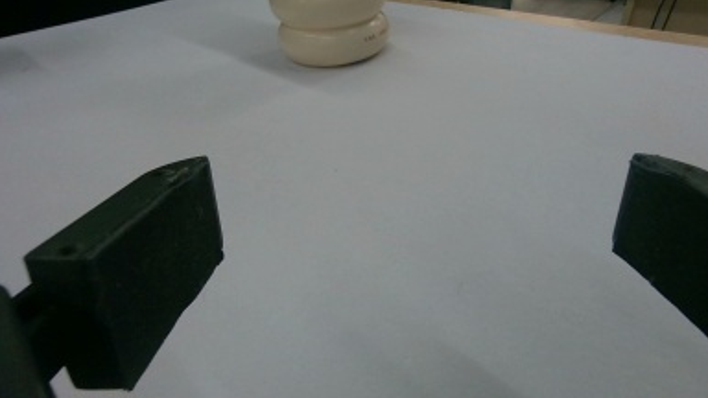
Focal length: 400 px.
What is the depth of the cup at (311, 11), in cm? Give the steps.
Actual size: about 9.2 cm
Endpoints: (273, 11), (382, 11)
Apparent size = 382 - 273 = 109 px
Depth = focal length * actual size / apparent size = 400 * 9.2 / 109 = 33.8 cm
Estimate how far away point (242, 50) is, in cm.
40.2
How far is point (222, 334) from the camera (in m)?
0.150
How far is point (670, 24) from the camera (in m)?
1.276
